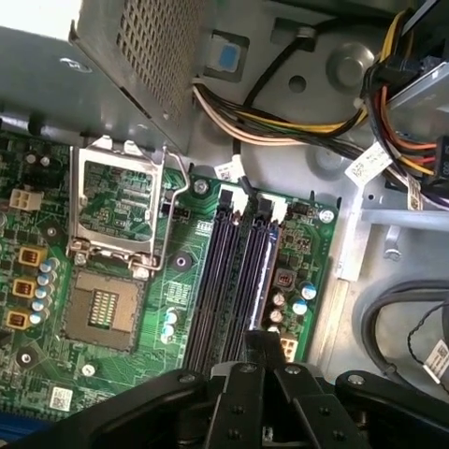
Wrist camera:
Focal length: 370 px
Question: will need to grip the open processor socket, how wide is it
Round it.
Answer: 4 centimetres.

Question: Depth to the ram, please. Round it.
Answer: 19 centimetres.

Question: From the camera, how far is the power supply box? Round it.
Answer: 12 centimetres.

Question: What's the distance from my viewpoint to the open processor socket? Round it.
Answer: 21 centimetres.

